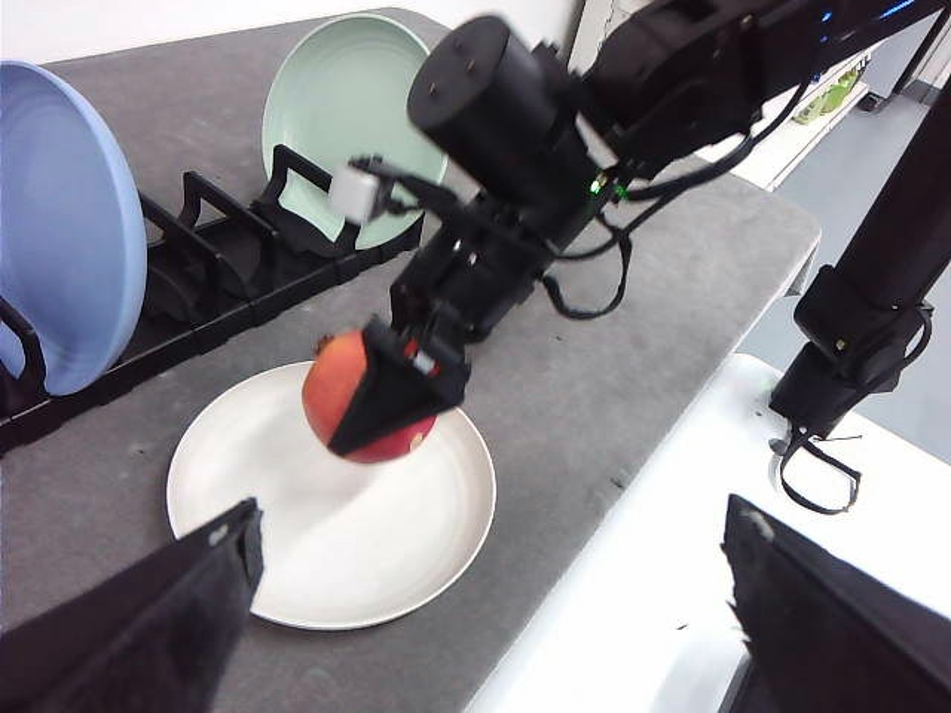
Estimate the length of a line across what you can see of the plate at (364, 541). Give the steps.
True size ~ 19.8 cm
Edge pixels: (173, 455), (477, 550)
Size in the image = sqrt((477 - 173)**2 + (550 - 455)**2) = 318 px
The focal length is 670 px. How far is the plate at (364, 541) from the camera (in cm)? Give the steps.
Depth = focal length * true size / size in the image = 670 * 19.8 / 318 = 41.7 cm
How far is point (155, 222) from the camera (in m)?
0.51
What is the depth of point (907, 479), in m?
0.59
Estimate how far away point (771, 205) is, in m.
0.94
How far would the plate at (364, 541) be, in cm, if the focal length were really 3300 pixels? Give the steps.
Depth = focal length * true size / size in the image = 3300 * 19.8 / 318 = 205.5 cm
